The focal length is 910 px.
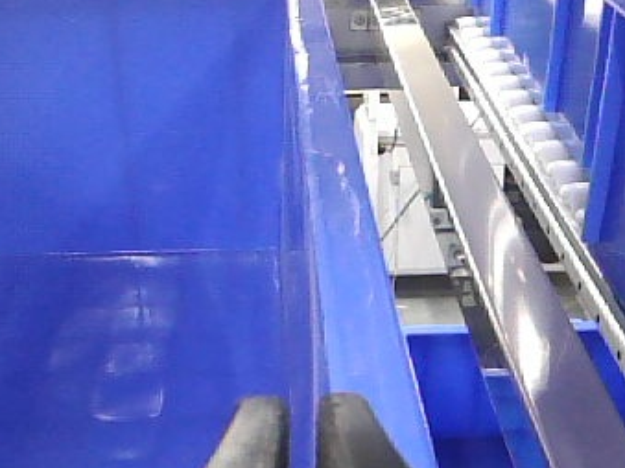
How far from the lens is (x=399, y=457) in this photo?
9.8 centimetres

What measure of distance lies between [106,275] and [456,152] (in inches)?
9.77

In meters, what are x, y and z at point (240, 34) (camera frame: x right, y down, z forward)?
(-0.039, -0.109, 0.494)

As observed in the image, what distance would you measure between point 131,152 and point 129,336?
11.0 cm

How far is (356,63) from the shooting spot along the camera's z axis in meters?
0.949

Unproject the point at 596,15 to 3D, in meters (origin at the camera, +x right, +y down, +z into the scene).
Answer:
(0.191, -0.147, 0.620)

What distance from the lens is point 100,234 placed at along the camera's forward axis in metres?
0.549

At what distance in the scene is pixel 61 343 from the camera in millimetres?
478

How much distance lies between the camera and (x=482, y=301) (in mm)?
465

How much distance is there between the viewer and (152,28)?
49.1 centimetres

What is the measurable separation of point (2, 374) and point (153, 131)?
0.519 ft

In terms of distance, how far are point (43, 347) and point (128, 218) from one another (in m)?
0.102

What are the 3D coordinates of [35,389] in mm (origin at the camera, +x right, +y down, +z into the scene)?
(-135, 76, 445)

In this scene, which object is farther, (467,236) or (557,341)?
(467,236)

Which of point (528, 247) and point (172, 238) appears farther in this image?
point (172, 238)

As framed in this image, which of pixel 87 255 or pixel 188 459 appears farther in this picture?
pixel 87 255

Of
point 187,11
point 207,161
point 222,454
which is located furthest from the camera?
point 207,161

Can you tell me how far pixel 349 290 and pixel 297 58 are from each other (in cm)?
17.6

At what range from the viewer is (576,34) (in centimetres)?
67.2

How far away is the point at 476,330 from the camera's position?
463mm

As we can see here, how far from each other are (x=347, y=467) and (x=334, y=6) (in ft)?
3.122

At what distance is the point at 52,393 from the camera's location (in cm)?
44.3

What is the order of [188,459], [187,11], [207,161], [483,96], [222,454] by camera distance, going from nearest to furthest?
1. [222,454]
2. [188,459]
3. [187,11]
4. [207,161]
5. [483,96]
